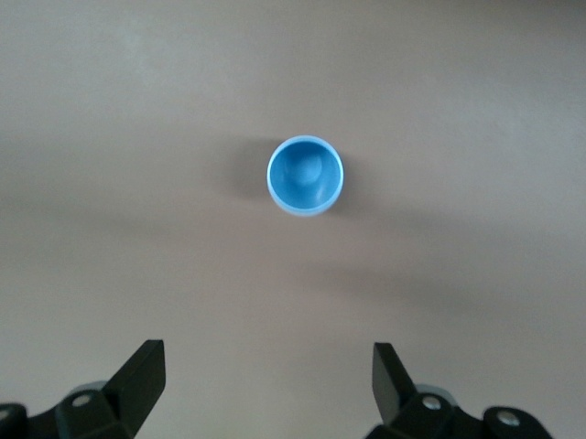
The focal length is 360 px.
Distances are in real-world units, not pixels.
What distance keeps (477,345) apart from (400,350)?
0.373ft

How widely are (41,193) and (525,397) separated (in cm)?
76.2

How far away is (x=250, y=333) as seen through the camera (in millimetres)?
519

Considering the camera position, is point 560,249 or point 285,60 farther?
point 560,249

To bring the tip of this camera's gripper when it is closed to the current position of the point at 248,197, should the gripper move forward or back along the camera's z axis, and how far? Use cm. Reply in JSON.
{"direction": "forward", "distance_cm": 30.5}

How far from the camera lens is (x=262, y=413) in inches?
21.82

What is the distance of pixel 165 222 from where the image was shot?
1.569 feet

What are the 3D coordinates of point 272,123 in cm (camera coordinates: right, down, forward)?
(-2.9, -12.2, 44.5)

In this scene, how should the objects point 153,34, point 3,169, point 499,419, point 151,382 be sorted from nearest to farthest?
point 499,419 → point 151,382 → point 153,34 → point 3,169

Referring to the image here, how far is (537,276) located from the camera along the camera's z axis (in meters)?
0.492

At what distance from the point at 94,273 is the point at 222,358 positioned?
0.220 meters

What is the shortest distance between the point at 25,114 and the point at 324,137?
0.380 m

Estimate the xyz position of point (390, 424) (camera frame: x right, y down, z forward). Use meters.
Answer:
(0.025, 0.054, 0.093)

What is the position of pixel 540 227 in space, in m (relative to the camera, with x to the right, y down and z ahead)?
(0.332, 0.009, 0.475)

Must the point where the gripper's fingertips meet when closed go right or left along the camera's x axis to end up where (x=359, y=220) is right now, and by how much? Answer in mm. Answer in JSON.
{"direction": "right", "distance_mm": 97}

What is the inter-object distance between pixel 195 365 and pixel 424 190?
0.418 metres

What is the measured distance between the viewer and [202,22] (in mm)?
416

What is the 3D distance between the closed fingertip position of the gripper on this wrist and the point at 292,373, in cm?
41.0

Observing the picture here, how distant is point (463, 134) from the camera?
446 millimetres

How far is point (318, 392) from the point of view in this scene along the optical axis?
544mm

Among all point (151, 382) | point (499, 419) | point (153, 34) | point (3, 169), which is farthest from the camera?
point (3, 169)

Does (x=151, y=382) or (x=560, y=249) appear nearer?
(x=151, y=382)

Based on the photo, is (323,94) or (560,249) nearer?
(323,94)

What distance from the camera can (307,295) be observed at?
0.504 meters

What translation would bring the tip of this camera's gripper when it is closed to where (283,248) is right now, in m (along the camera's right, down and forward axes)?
(-0.006, -0.022, 0.323)

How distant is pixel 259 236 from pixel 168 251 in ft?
0.425

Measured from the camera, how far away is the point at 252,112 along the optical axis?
0.442 metres
